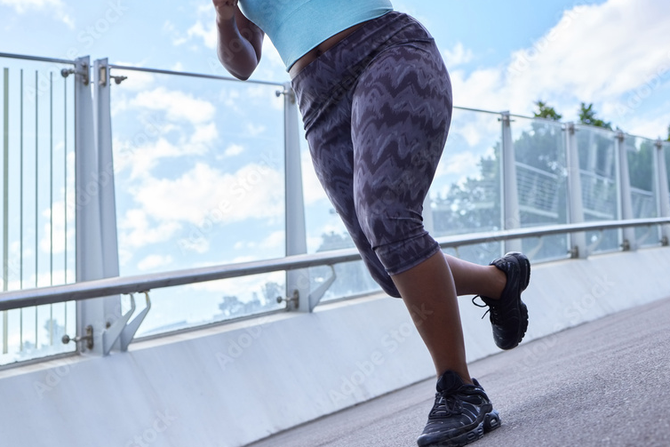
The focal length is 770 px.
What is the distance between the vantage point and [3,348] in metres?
3.43

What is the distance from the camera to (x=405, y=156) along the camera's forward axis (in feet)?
6.39

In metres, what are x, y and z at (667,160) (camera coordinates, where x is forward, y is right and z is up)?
(12.35, 5.25, 1.00)

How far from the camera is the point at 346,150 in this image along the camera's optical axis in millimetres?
2192

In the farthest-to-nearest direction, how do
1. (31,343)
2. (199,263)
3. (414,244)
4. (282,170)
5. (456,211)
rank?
(456,211) > (282,170) > (199,263) > (31,343) > (414,244)

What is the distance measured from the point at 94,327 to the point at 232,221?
47.7 inches

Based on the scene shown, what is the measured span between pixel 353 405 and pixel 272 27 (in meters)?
2.55

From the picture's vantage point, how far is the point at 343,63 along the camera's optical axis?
206cm

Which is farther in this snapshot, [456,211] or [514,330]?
[456,211]

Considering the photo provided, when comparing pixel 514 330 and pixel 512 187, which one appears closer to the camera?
pixel 514 330

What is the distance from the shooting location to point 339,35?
2.08 metres

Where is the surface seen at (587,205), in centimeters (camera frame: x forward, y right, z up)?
(960, 310, 22)

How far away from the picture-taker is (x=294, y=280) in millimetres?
4921

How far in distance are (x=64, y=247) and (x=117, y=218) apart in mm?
336

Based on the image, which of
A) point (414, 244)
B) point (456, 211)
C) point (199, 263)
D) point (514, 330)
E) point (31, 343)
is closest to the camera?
point (414, 244)

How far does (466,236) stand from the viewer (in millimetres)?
5156

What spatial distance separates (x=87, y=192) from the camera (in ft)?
12.9

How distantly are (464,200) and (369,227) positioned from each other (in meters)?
5.44

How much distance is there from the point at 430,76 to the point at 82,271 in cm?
250

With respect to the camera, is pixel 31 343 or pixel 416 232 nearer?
pixel 416 232

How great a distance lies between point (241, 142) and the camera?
16.0 ft

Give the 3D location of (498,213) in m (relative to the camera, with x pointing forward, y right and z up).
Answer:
(7.97, 1.67, 0.10)

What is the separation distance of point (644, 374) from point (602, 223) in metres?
5.50
